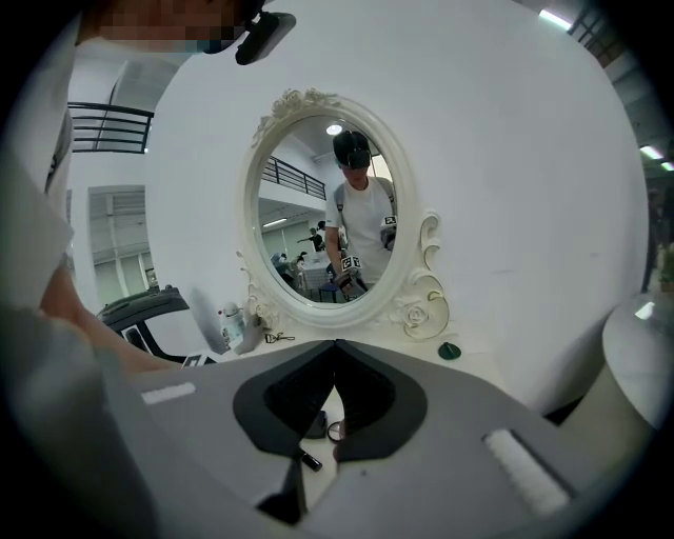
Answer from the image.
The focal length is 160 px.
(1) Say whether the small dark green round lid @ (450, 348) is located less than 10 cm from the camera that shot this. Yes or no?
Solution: No
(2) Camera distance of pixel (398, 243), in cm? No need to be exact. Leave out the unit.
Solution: 34
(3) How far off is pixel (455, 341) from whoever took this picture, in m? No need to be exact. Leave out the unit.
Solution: 0.33
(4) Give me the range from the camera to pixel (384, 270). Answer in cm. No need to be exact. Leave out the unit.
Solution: 39
